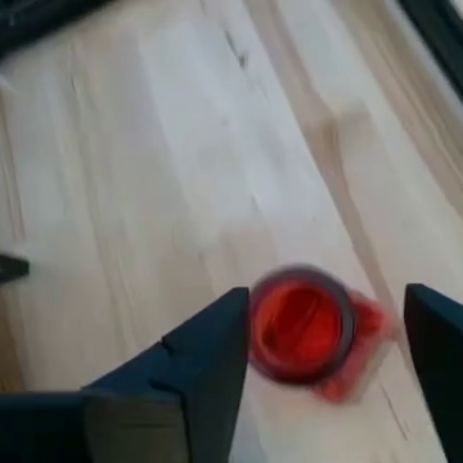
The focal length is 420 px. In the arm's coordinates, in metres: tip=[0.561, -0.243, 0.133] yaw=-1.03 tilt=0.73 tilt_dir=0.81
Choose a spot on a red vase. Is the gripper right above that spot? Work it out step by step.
Red vase: at (301, 326)
Where the gripper would land: (339, 314)
Offset right in the picture ≈ -0.013 m
Offset up in the picture ≈ -0.003 m
Picture right, in the arm's axes = (cos(yaw), sin(yaw)) = (cos(-1.03), sin(-1.03)) = (0.515, -0.857)
Picture up, in the arm's axes = (-sin(yaw), cos(yaw)) = (0.857, 0.515)
Move = offset right * picture right + offset up * picture up = -0.013 * (0.515, -0.857) + (-0.003) * (0.857, 0.515) = (-0.009, 0.010) m
Target = tip + move = (0.561, -0.243) + (-0.009, 0.010) = (0.552, -0.233) m
Length of the move = sqrt((-0.009)^2 + 0.010^2) = 0.013 m
Lined up (within 0.02 m)? 0.013 < 0.02, so yes
